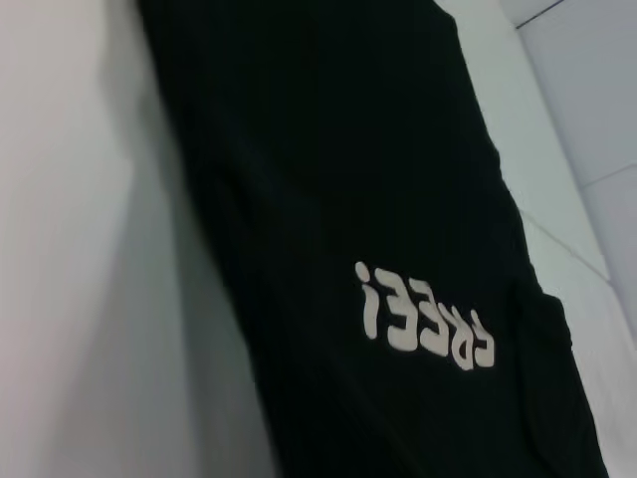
[request] Pixel x=261, y=364 is it farther from camera than pixel x=365, y=80? (Y/N)
[reply] N
[request] Report the depth value at pixel x=19, y=53. Measure in centimeters. Leave out the unit.
[reply] 23.5
[request] checking depth order, pixel x=181, y=370 or pixel x=95, y=402 nearer the camera?
[reply] pixel x=95, y=402
[request] Along the viewing direction, how far away is pixel x=492, y=71 in centimeters? Leave out the unit.
[reply] 90.5
[request] Say the depth of pixel x=460, y=278. Measure in centimeters. Leave out the unit.
[reply] 49.0
